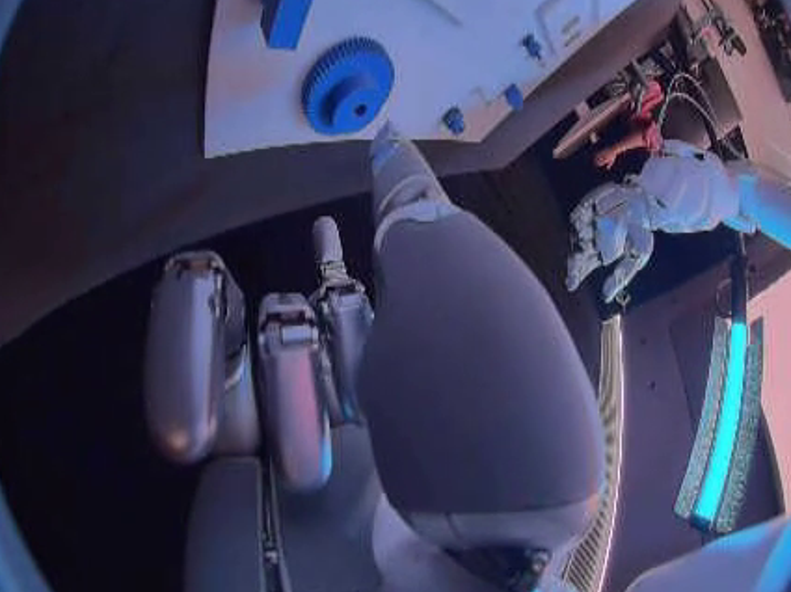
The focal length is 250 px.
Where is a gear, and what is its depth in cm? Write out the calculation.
Position in the image: (347, 88)
Endpoints: (311, 122), (384, 50)
Span in pixels = sqrt((384 - 311)**2 + (122 - 50)**2) = 103 px
Actual span ~ 5.7 cm
Distance = focal length * actual span / span in pixels = 250 * 5.7 / 103 = 13.8 cm
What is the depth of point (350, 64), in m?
0.12
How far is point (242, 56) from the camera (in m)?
0.09
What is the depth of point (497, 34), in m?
0.17
